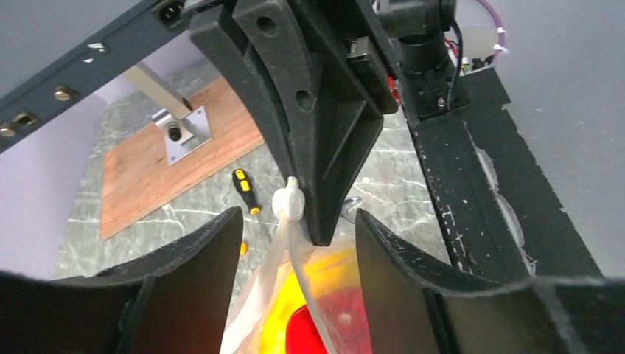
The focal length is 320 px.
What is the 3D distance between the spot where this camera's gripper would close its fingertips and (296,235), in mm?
14

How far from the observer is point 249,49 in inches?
5.18

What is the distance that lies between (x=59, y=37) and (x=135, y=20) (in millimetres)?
75

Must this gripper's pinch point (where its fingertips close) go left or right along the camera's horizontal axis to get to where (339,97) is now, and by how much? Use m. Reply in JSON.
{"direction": "right", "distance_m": 0.021}

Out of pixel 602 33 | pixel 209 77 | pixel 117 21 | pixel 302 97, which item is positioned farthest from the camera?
pixel 209 77

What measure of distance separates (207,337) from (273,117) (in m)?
0.093

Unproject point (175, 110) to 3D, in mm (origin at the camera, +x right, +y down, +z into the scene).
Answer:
(-234, -117, 547)

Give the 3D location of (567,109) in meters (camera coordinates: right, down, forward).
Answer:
(0.299, -0.081, 0.367)

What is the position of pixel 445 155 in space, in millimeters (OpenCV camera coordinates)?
(170, -29, 403)

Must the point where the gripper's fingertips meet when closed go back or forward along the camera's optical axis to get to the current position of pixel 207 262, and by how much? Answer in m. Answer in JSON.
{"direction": "back", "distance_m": 0.051}

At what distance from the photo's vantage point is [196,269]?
8.9 cm

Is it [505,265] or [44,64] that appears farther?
[505,265]

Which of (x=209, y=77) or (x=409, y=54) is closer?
(x=409, y=54)

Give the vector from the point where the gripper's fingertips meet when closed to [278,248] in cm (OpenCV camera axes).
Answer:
(-1.0, 1.6, 0.5)

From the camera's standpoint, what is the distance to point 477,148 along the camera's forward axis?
387 mm

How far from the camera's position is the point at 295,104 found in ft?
0.457

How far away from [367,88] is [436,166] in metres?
0.273

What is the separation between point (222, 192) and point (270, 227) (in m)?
0.120

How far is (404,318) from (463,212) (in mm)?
331

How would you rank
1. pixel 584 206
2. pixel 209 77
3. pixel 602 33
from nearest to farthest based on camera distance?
pixel 584 206 < pixel 602 33 < pixel 209 77

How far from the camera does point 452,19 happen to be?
1.222ft

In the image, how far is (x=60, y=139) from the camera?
2.306 ft

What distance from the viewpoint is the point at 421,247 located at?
367 mm

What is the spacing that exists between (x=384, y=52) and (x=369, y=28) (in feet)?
0.052

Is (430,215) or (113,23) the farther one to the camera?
(430,215)

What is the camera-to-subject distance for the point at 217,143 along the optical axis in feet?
1.864

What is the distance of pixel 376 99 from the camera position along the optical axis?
172mm
